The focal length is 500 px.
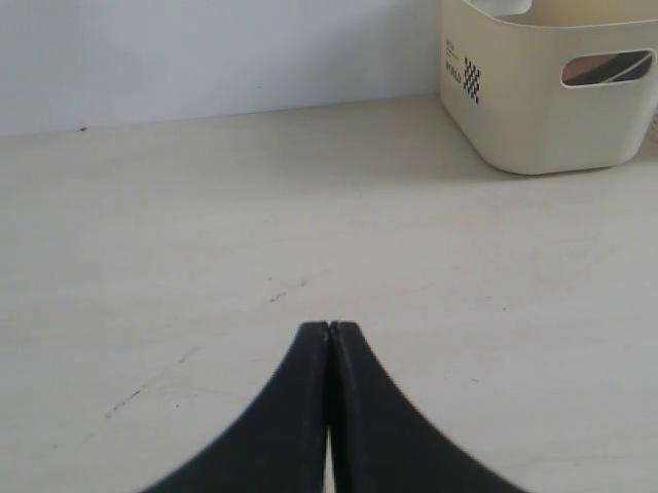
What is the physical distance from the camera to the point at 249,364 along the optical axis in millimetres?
328

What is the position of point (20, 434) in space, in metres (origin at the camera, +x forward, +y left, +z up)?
(0.299, 0.180, -0.124)

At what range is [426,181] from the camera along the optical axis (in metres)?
0.494

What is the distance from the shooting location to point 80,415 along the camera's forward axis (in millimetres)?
307

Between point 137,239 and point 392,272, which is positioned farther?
point 137,239

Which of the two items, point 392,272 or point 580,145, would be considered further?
point 580,145

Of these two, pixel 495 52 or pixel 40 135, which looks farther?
pixel 40 135

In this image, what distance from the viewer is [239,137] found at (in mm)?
604

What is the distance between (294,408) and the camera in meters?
0.079

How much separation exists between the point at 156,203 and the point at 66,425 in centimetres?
23.7

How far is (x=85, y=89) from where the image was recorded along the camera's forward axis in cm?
61.2

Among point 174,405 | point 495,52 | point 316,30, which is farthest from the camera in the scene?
point 316,30

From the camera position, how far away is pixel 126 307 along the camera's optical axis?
379 mm

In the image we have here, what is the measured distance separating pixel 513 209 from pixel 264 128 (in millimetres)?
312

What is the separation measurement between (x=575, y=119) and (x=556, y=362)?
0.761 feet

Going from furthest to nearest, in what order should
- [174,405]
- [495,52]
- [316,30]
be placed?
[316,30] → [495,52] → [174,405]

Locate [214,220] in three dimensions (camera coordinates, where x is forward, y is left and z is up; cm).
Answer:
(46.4, 10.3, 0.3)

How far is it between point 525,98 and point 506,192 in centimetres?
8.5

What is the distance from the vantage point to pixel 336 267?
0.399 m

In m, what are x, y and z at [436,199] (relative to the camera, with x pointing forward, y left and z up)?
(0.466, -0.101, 0.022)

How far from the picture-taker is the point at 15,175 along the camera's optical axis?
562mm

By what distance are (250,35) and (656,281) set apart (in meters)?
0.475

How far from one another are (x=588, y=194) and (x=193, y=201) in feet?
1.197
